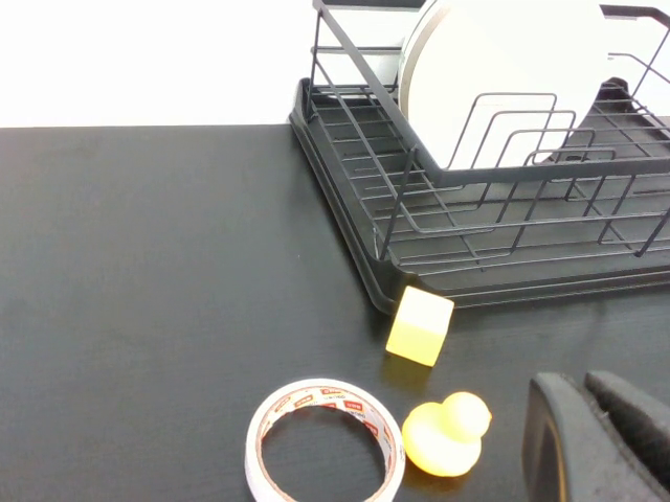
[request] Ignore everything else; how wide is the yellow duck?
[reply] 5.3cm.
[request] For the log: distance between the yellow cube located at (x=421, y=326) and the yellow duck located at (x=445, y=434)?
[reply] 8.1cm.
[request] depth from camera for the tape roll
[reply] 40.1cm.
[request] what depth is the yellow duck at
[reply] 38.6cm.
